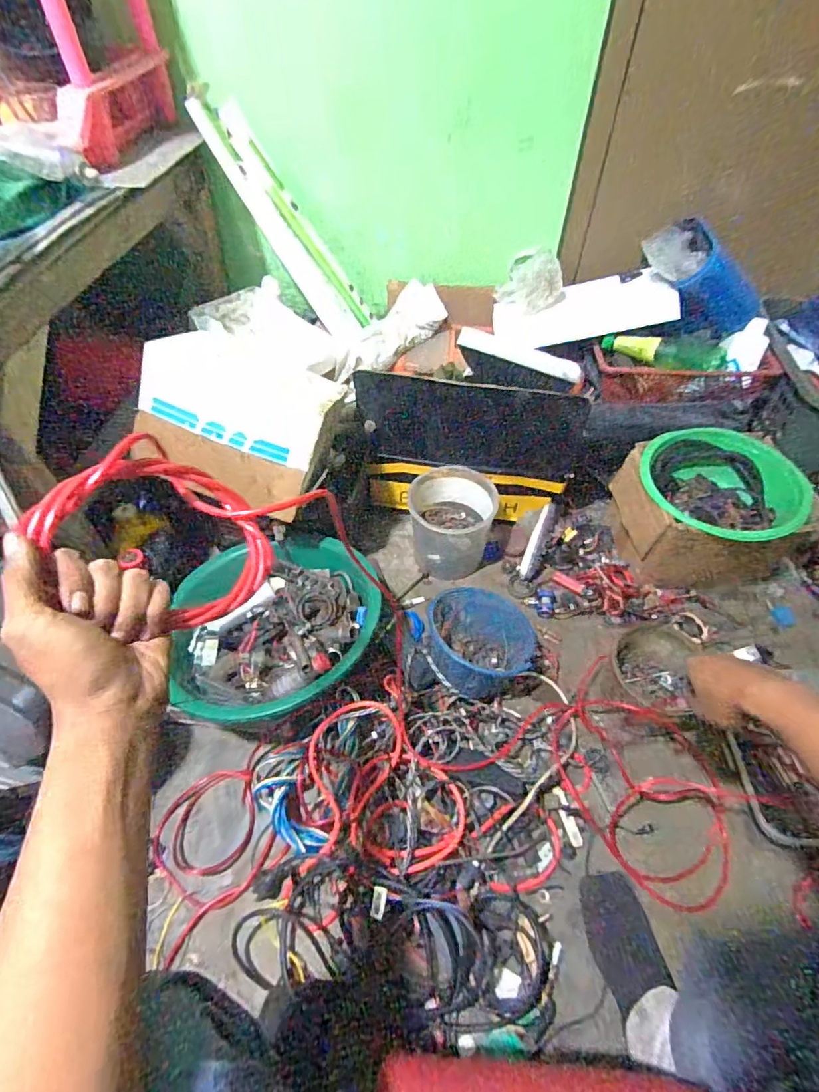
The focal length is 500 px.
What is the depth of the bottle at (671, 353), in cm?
97.0
